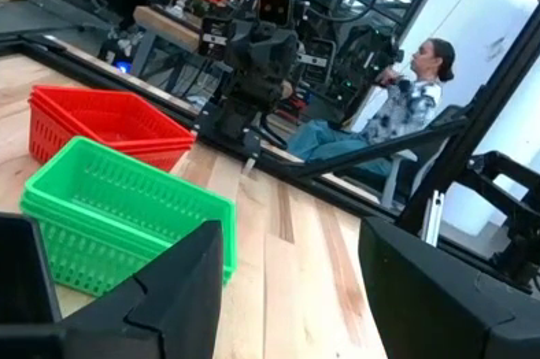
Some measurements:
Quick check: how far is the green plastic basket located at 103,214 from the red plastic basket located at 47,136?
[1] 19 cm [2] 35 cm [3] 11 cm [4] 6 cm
[3]
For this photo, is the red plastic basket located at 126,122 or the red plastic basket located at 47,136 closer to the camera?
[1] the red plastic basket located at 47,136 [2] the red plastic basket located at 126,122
[1]
